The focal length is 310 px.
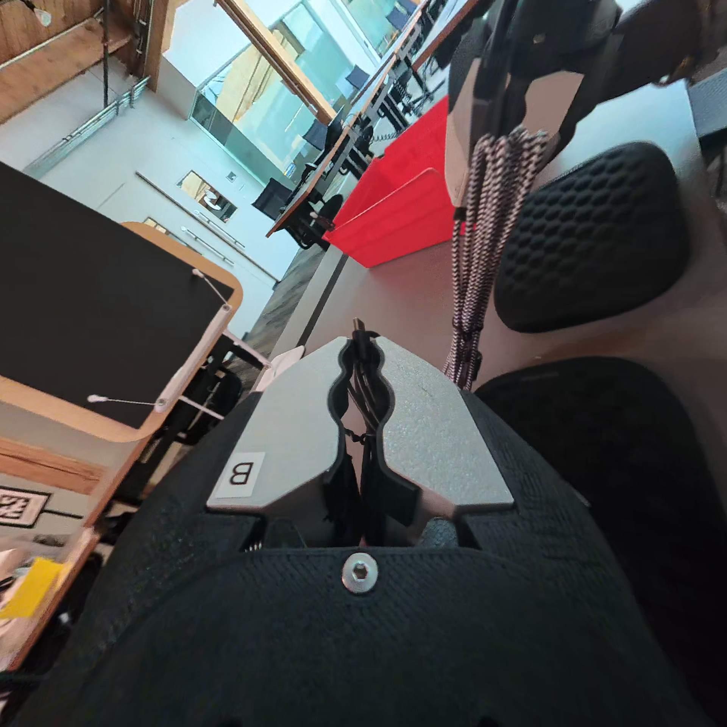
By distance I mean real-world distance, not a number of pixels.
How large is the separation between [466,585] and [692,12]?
0.36 m

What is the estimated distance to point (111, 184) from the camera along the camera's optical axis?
4032mm

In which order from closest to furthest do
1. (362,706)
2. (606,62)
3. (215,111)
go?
(362,706) < (606,62) < (215,111)

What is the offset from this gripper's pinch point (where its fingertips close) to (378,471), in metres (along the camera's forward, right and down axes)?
(-0.071, 0.004, 0.036)

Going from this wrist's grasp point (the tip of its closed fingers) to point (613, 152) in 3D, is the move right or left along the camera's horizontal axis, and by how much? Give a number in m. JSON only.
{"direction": "right", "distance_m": 0.216}

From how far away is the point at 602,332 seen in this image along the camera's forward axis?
0.21m

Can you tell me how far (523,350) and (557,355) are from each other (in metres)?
0.03

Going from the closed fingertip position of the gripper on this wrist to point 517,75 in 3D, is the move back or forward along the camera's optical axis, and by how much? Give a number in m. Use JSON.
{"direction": "forward", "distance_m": 0.043}

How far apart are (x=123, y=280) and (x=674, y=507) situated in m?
0.68

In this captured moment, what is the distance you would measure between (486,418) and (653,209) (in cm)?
24.2

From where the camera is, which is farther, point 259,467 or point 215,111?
point 215,111

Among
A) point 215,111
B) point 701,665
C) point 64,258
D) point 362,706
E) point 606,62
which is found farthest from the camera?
point 215,111

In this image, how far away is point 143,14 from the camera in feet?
12.28

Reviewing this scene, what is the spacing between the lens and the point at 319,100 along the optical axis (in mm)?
4009

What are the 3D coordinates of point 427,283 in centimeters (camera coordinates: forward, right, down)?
(40.9, 8.6, -10.7)

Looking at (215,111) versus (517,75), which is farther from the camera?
(215,111)

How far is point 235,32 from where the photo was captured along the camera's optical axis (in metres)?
4.76

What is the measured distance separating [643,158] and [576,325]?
0.15 metres

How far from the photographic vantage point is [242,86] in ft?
15.69

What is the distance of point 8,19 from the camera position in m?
2.85

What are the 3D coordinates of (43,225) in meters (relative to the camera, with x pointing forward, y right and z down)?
(0.482, -0.506, -0.218)

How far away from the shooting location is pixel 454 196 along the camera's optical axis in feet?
0.60

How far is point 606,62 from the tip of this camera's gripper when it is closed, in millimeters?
217

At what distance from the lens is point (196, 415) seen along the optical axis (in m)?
1.92

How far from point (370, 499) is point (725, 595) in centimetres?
13.6

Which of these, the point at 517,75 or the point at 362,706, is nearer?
the point at 362,706

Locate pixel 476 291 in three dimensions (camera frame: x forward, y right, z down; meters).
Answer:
(0.150, 0.056, -0.035)
